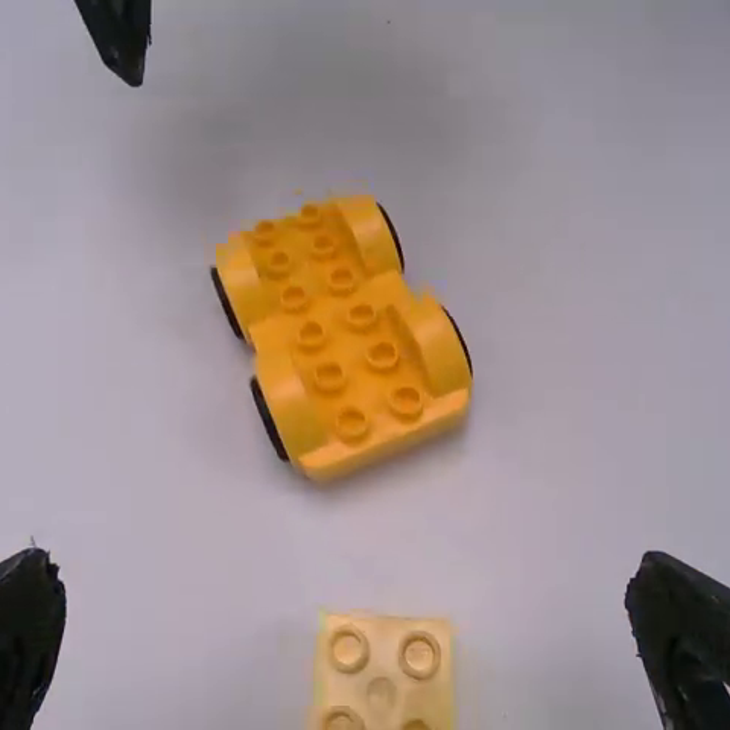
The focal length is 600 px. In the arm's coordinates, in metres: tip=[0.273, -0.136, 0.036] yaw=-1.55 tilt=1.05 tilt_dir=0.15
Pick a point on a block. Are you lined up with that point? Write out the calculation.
Block: pixel (384, 669)
Going straight down, the gripper lands at: (391, 638)
Error right in the picture ≈ -0.002 m
Error up in the picture ≈ -0.006 m
Picture right, in the arm's axes = (cos(yaw), sin(yaw)) = (cos(-1.55), sin(-1.55)) = (0.021, -1.000)
Picture up, in the arm's axes = (-sin(yaw), cos(yaw)) = (1.000, 0.021)
Move = error right × picture right + error up × picture up = -0.002 × (0.021, -1.000) + (-0.006) × (1.000, 0.021) = (-0.006, 0.002) m
Target = tip + move = (0.273, -0.136) + (-0.006, 0.002) = (0.267, -0.134) m
Distance to move = √((-0.006)² + 0.002²) = 0.006 m
Lined up (within 0.02 m)? 0.006 < 0.02, so yes
